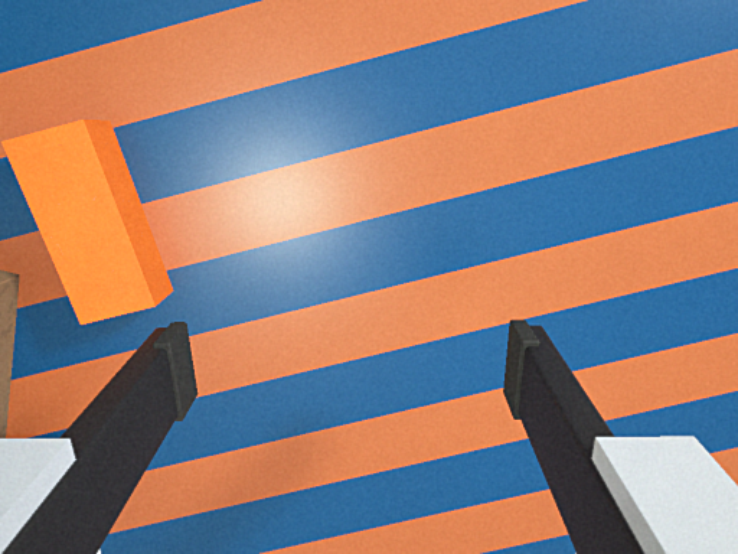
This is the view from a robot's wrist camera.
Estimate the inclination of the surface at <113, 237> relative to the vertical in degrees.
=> Approximately 90°
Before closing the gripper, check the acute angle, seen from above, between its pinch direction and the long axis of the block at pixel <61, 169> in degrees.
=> Approximately 77°
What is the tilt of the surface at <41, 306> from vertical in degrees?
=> Approximately 90°
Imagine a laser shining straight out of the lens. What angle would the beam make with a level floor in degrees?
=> Approximately 74°
